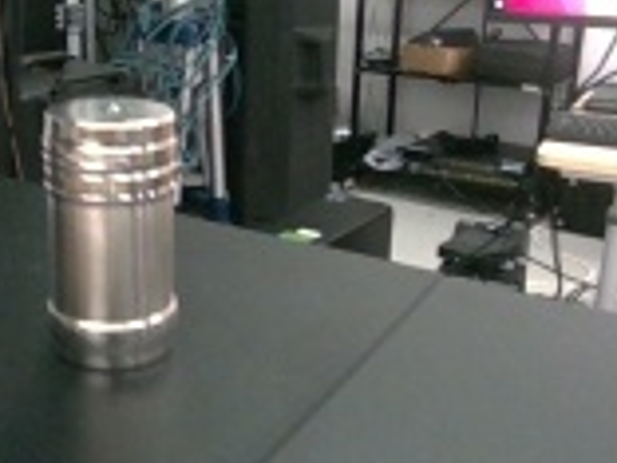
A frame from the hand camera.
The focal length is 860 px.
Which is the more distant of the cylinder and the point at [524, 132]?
The point at [524, 132].

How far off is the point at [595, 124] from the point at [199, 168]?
About 1.4 m.

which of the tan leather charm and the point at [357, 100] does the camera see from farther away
Can't see any tan leather charm.

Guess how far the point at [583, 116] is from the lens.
About 1.5 m.

